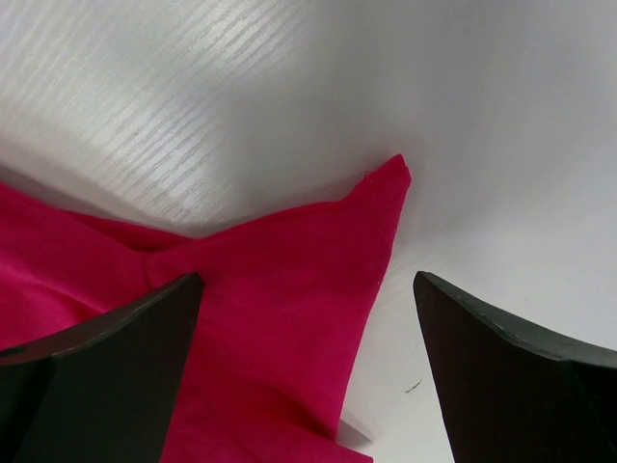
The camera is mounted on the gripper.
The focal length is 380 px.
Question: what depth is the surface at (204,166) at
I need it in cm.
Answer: about 14.8 centimetres

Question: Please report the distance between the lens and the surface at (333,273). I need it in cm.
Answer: about 15.8 centimetres

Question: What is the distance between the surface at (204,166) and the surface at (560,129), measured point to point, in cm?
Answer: about 13.7 centimetres

